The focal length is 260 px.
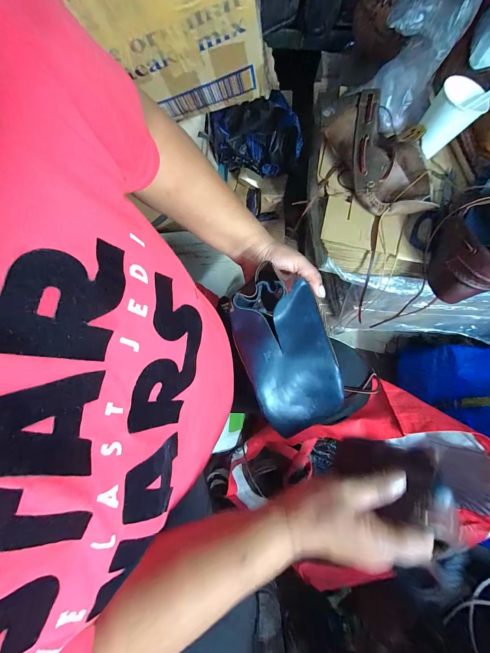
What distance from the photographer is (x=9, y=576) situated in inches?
4.68

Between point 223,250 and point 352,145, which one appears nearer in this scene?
point 223,250

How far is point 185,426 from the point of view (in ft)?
0.715

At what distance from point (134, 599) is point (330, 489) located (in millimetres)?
187

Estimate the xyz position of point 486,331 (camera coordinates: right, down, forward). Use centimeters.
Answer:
(49.9, 0.9, 52.9)

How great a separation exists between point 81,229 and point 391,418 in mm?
526

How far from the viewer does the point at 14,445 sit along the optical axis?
0.374ft

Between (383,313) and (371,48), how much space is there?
55.0 centimetres

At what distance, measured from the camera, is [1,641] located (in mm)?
120

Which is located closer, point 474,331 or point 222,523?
point 222,523

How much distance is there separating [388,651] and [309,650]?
222 mm

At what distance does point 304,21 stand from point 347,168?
470mm

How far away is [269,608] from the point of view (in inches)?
21.55

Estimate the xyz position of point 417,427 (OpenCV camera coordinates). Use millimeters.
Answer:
(291, 170, 430)

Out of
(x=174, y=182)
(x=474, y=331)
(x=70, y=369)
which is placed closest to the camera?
(x=70, y=369)

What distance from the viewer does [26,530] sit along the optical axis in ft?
0.406

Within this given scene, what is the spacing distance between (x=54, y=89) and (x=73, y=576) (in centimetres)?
25.5

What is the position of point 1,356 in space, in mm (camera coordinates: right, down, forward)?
(-106, 13, 111)

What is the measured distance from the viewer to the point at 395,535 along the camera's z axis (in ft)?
0.697

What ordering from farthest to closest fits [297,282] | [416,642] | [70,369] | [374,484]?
[416,642]
[297,282]
[374,484]
[70,369]

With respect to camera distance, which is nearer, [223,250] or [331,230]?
[223,250]

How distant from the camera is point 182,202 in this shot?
298 millimetres

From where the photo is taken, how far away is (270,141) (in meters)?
0.499
